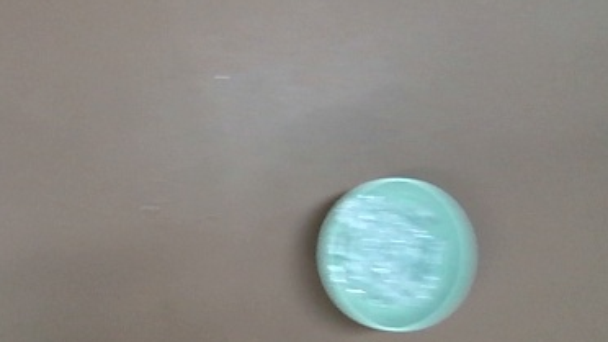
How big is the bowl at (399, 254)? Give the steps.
Physical size ≈ 14.6 cm
Edge pixels: (316, 254), (478, 254)
Size in the image = 478 − 316 = 162 px
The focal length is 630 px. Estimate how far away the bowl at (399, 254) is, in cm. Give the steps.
Distance from the camera = focal length × physical size ÷ size in the image = 630 × 14.6 ÷ 162 = 56.8 cm
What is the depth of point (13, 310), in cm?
57.7
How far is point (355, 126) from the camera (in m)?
0.614
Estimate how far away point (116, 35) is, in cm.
60.0
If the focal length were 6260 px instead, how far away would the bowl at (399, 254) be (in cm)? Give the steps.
Distance from the camera = focal length × physical size ÷ size in the image = 6260 × 14.6 ÷ 162 = 564.2 cm
